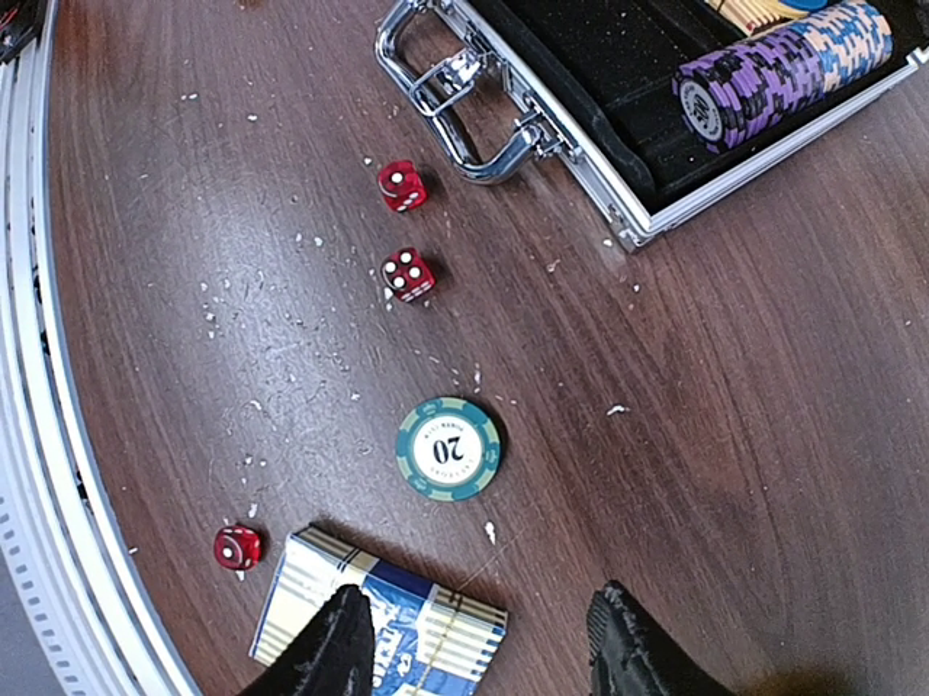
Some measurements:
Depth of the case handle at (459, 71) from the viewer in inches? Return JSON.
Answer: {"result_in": 7}
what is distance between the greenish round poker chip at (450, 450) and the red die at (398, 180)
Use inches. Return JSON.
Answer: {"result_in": 4}
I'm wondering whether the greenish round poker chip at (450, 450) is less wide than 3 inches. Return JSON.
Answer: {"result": true}
